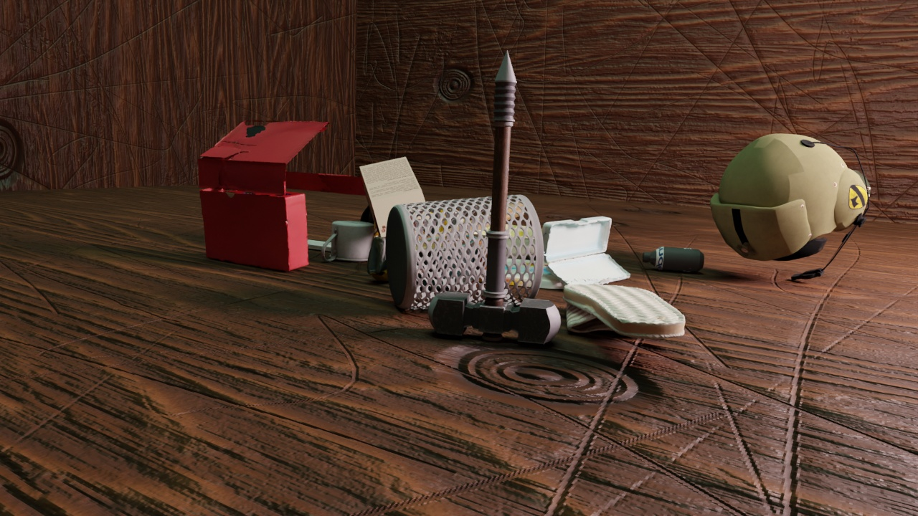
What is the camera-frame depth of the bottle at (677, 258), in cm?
126.8
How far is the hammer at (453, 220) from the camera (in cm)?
122.0
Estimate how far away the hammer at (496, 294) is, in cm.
74.4
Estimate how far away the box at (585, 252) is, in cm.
112.3
